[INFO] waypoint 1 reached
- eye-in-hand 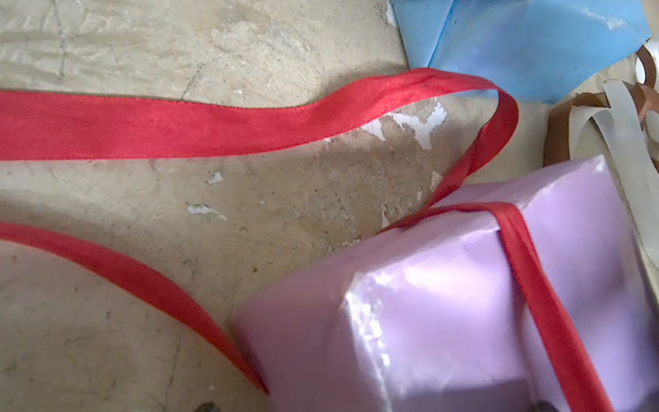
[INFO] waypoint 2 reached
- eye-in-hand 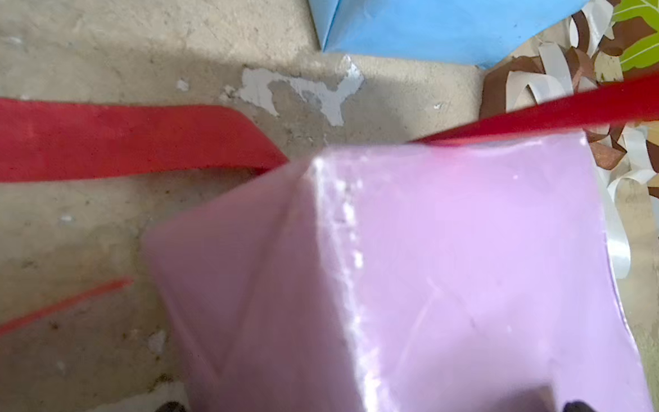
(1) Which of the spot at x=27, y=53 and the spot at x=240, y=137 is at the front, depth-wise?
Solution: The spot at x=27, y=53.
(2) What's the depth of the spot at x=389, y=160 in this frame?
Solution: Approx. 2.6 inches.
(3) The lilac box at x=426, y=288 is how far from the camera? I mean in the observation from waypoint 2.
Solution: Approx. 2.7 inches.
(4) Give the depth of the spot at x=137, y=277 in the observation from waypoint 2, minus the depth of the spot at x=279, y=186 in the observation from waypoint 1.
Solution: -1.8 inches.
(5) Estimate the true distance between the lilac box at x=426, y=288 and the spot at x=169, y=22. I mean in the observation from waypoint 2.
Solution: Approx. 4.6 inches.
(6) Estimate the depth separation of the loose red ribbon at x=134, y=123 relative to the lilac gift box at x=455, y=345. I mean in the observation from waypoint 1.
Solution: Approx. 1.9 inches.
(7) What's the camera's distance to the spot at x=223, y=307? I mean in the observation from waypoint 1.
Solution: Approx. 5.5 inches.
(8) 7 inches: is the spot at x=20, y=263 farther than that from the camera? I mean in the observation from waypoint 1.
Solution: No.
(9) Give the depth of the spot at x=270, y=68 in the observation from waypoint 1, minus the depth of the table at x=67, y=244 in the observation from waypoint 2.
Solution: 2.6 inches.
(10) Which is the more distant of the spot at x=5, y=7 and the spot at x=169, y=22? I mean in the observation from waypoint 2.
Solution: The spot at x=169, y=22.
